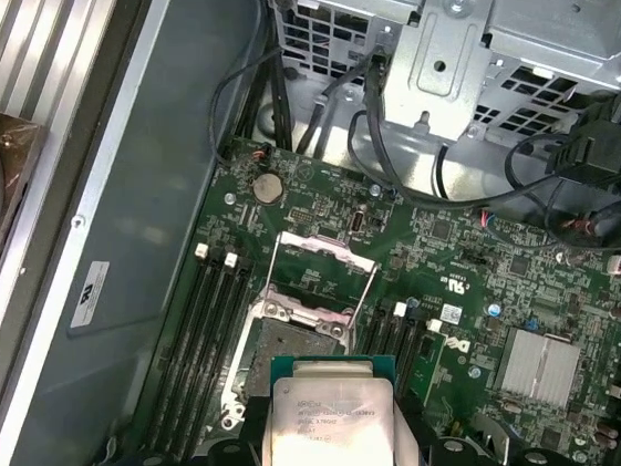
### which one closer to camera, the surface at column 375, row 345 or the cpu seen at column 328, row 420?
Going with the cpu seen at column 328, row 420.

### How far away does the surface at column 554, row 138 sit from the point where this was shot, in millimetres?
Estimated at 296 millimetres.

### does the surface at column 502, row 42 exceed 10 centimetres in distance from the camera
yep

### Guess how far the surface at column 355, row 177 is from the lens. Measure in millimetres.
Close to 307 millimetres.

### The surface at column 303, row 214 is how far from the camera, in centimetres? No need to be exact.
Close to 31 centimetres.

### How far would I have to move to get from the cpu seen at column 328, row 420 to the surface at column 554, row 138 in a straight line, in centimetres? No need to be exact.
Close to 25 centimetres.

